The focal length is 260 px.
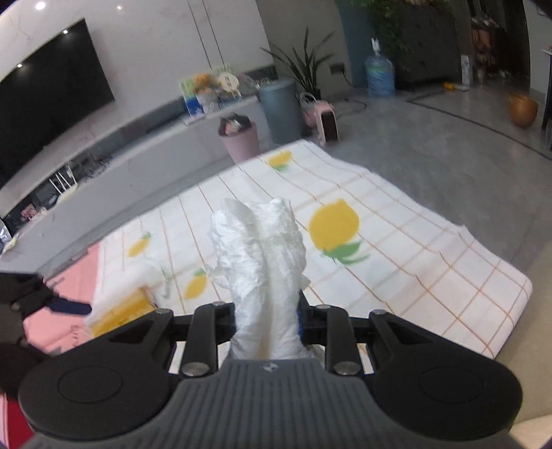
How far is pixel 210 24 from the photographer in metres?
1.311

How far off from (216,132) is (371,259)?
4.917 feet

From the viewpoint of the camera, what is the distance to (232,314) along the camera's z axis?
99mm

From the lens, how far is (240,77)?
1599 mm

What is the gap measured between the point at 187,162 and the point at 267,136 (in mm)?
556

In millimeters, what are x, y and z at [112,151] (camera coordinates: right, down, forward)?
(-1135, -570, 1499)

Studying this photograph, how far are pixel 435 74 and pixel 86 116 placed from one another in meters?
3.198

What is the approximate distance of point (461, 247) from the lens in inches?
9.98

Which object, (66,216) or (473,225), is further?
(66,216)

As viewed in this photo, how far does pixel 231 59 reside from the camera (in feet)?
5.036

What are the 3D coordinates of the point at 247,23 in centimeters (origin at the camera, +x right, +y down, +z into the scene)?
(-18.5, -151.0, 141.2)

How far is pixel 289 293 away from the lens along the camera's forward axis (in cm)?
10.8

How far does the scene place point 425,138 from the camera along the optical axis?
4.195 feet

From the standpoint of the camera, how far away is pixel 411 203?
333mm

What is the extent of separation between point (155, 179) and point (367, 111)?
162.5cm

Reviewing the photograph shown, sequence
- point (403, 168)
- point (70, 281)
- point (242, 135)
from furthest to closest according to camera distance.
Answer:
point (242, 135) → point (403, 168) → point (70, 281)

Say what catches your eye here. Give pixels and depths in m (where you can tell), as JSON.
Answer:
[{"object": "dark TV", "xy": [41, 92]}, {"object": "grey bin", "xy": [279, 108], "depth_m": 1.426}, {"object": "pink bin", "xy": [240, 140], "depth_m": 1.271}, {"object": "packet", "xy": [118, 313], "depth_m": 0.272}, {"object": "pink mat", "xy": [72, 294], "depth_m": 0.371}]

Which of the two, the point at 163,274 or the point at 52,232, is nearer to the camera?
the point at 163,274
